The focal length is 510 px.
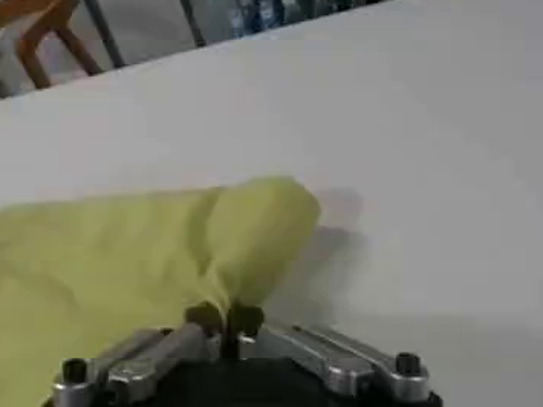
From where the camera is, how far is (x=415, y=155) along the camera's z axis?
304mm

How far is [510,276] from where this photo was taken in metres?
0.22

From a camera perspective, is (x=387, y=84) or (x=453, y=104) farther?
(x=387, y=84)

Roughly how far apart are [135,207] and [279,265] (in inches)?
4.49

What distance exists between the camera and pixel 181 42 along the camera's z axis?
195.2 cm

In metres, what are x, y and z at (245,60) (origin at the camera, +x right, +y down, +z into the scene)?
(-0.026, -0.136, 0.485)

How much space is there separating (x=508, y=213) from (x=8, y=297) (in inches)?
10.94

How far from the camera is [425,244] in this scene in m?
0.25

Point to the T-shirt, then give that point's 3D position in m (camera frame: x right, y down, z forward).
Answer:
[54, 315], at (-0.120, 0.062, 0.267)

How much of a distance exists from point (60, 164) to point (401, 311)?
32.5cm

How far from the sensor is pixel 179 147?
1.280ft

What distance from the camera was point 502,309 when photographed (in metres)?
0.21

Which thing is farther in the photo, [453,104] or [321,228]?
[453,104]

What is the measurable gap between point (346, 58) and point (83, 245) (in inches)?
10.16

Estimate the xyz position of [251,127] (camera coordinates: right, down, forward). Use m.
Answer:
(-0.016, -0.057, 0.383)

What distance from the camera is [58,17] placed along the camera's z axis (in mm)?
1382

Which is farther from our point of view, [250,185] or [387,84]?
[387,84]

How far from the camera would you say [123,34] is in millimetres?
1971
